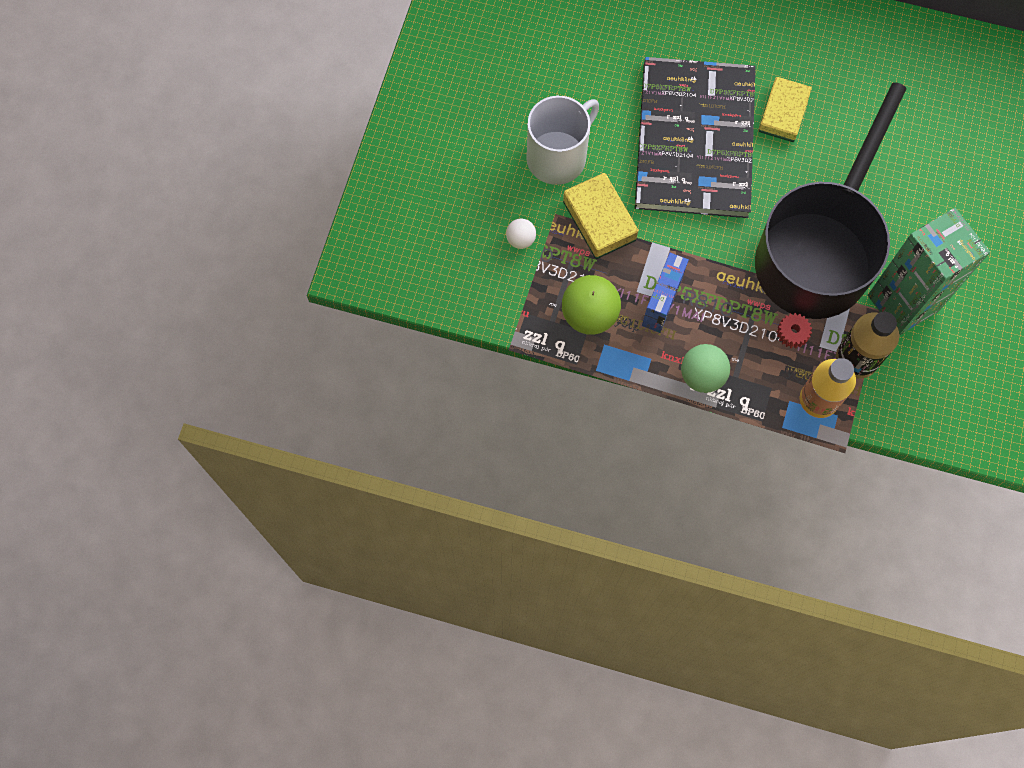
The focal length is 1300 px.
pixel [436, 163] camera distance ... 1.92 meters
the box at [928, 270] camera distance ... 1.67 meters
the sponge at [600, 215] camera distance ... 1.86 meters
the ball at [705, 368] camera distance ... 1.75 meters
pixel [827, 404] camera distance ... 1.74 meters
